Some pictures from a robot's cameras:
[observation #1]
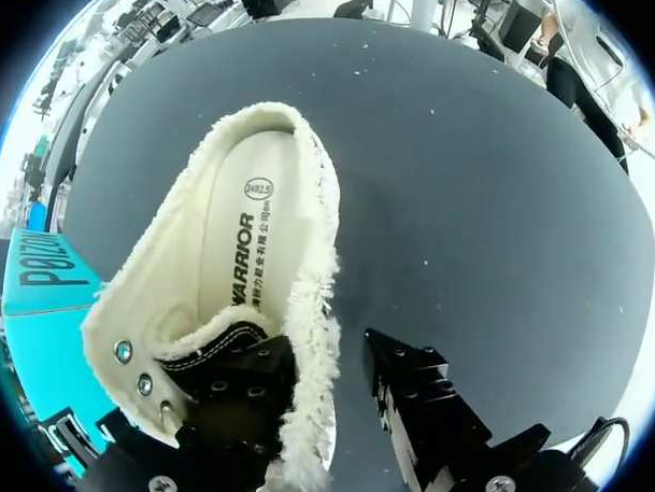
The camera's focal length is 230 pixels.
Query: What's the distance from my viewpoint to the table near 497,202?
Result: approx. 11.6 centimeters
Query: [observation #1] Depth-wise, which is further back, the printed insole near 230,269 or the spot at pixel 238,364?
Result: the printed insole near 230,269
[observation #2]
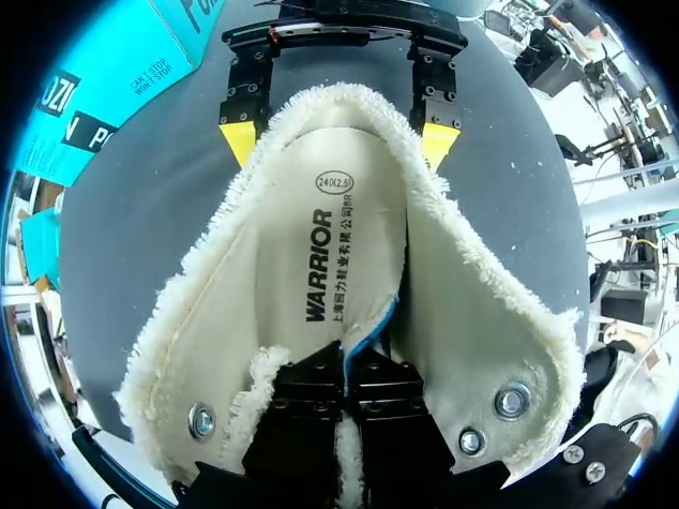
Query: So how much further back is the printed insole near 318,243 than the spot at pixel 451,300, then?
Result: approx. 2.9 centimeters
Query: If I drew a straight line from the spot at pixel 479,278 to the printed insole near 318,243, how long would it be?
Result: approx. 6.3 centimeters
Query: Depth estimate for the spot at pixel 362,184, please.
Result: approx. 9.5 centimeters
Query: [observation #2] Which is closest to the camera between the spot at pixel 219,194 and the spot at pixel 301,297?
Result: the spot at pixel 301,297
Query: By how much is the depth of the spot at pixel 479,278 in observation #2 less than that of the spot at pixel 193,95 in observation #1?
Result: 11.1 centimeters
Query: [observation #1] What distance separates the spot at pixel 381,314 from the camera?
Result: approx. 12.3 centimeters
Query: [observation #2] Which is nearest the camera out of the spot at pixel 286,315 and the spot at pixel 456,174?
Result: the spot at pixel 286,315
